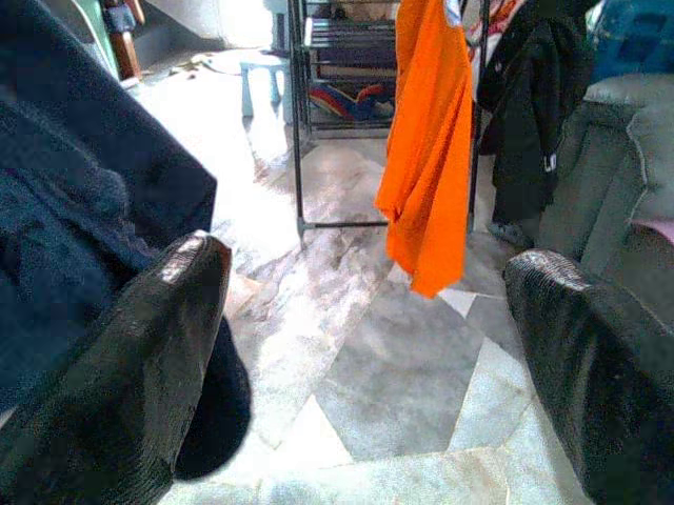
true distance the surface at (x=397, y=208) to the surface at (x=289, y=471) (cm) ... 52
the surface at (x=379, y=326) depth (from camera) (cm) ... 101
sensor-to-surface at (x=106, y=382) distance (cm) ... 6
